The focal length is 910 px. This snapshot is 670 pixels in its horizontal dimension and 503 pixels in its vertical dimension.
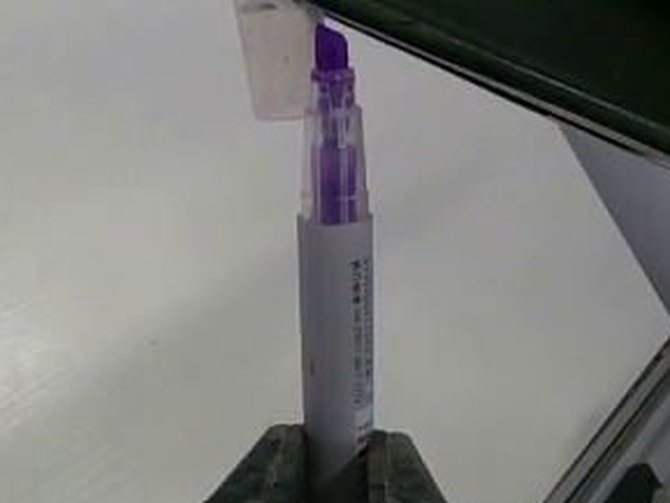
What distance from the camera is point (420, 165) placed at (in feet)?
1.995

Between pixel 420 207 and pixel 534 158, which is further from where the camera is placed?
pixel 534 158

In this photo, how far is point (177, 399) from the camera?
421mm

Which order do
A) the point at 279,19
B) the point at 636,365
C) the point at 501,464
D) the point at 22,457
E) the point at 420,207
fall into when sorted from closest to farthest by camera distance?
the point at 279,19 → the point at 22,457 → the point at 501,464 → the point at 420,207 → the point at 636,365

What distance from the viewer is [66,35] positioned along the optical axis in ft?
1.526

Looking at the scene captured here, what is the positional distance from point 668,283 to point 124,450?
0.547 meters

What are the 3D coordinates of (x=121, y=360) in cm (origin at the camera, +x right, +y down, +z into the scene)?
(-9.6, 5.0, 41.1)

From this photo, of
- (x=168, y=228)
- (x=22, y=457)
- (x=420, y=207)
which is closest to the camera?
(x=22, y=457)

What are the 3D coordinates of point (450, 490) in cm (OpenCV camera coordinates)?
(6.6, 13.7, 50.8)

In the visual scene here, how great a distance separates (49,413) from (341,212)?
0.941ft

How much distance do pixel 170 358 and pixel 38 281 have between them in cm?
6.9

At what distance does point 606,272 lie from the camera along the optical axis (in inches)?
27.87

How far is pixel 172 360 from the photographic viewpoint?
0.428 metres

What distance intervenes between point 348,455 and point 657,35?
78mm

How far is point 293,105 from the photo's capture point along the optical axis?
13.6 centimetres

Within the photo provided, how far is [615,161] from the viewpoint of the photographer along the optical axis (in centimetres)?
76.6

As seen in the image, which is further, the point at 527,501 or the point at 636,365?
the point at 636,365

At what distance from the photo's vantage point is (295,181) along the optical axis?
0.527 meters

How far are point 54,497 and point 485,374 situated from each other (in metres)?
0.291

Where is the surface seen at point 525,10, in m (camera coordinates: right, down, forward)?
(0.027, -0.033, 0.129)

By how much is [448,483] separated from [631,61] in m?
0.408

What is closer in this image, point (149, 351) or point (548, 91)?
point (548, 91)

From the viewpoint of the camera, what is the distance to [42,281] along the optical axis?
0.403 meters
